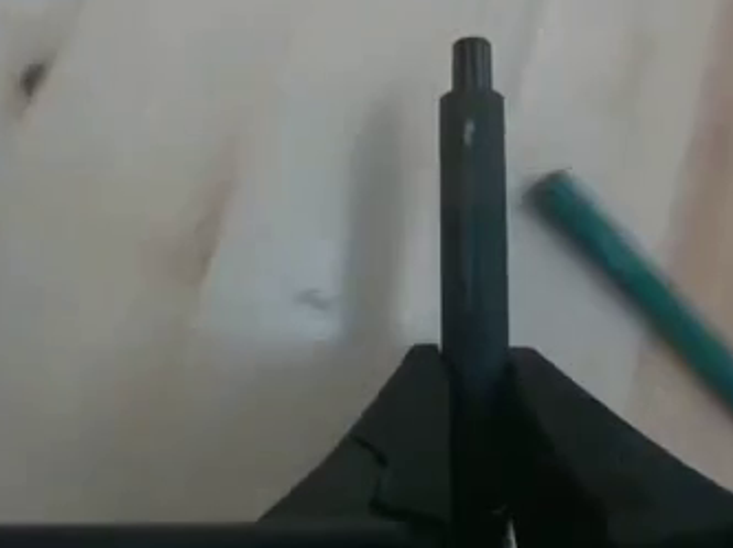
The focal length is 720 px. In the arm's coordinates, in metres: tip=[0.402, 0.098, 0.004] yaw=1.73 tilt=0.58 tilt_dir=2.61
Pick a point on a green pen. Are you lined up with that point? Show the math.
Green pen: pixel (661, 311)
Going straight down, the gripper lands at: (421, 366)
Offset right in the picture: about 0.050 m
Offset up in the picture: about 0.009 m
Picture right, in the arm's axes = (cos(yaw), sin(yaw)) = (cos(1.73), sin(1.73)) = (-0.159, 0.987)
Picture up, in the arm's axes = (-sin(yaw), cos(yaw)) = (-0.987, -0.159)
Move = offset right * picture right + offset up * picture up = 0.050 * (-0.159, 0.987) + 0.009 * (-0.987, -0.159) = (-0.017, 0.048) m
Goal = tip + move = (0.402, 0.098) + (-0.017, 0.048) = (0.385, 0.146) m
Distance to move = sqrt((-0.017)^2 + 0.048^2) = 0.051 m
Lined up (within 0.02 m)? 0.051 >= 0.02, so no
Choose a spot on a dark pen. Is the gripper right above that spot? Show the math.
Dark pen: pixel (467, 183)
Going straight down, the gripper lands at: (421, 366)
Offset right in the picture: about -0.004 m
Offset up in the picture: about 0.028 m
Picture right, in the arm's axes = (cos(yaw), sin(yaw)) = (cos(1.73), sin(1.73)) = (-0.159, 0.987)
Picture up, in the arm's axes = (-sin(yaw), cos(yaw)) = (-0.987, -0.159)
Move = offset right * picture right + offset up * picture up = -0.004 * (-0.159, 0.987) + 0.028 * (-0.987, -0.159) = (-0.027, -0.008) m
Goal = tip + move = (0.402, 0.098) + (-0.027, -0.008) = (0.375, 0.090) m
Distance to move = sqrt((-0.027)^2 + (-0.008)^2) = 0.028 m
Lined up (within 0.02 m)? 0.028 >= 0.02, so no
